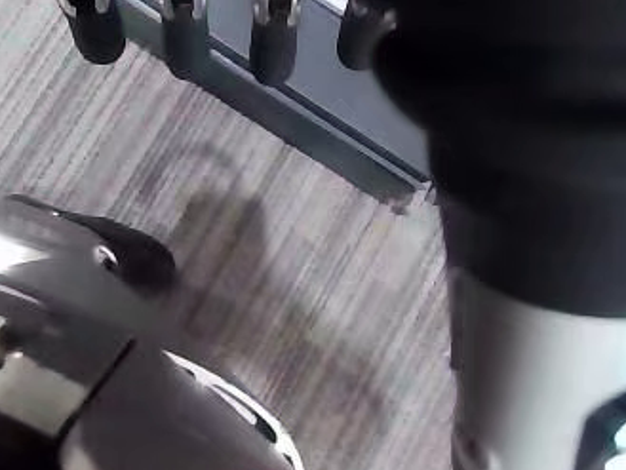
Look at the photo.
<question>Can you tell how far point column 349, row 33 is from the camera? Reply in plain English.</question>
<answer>Around 16.3 cm.</answer>
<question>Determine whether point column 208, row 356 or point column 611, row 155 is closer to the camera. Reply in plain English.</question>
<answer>It looks like point column 611, row 155 is nearer.</answer>
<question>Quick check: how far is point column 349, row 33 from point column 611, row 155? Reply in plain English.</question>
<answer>Just about 11.1 cm.</answer>
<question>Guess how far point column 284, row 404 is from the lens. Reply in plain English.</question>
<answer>Around 58.8 cm.</answer>
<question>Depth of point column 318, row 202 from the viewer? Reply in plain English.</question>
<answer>Looks like 59.6 cm.</answer>
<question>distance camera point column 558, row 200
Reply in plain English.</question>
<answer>Depth: 7.1 cm.</answer>
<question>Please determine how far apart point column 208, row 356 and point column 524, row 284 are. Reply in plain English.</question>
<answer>The distance is about 51.5 cm.</answer>
